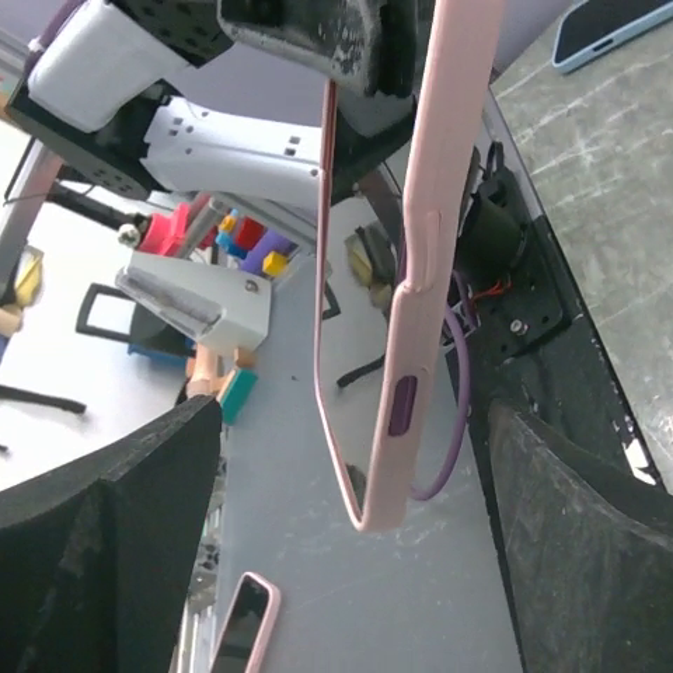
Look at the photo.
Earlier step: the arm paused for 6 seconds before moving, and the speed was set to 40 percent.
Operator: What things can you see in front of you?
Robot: I can see phones in pink and blue cases, colourful blocks, a purple cable, a robot arm and a grey work surface.
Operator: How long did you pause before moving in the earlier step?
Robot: 6 seconds
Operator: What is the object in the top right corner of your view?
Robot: It is a phone with a dark screen in a light blue case.
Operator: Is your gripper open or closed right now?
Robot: My gripper is open, with a wide gap between its two dark fingers.
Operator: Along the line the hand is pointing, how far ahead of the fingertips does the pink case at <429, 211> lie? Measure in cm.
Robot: Approximately 1.5 cm.
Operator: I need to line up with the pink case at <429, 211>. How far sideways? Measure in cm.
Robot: Right by 1.6 cm.
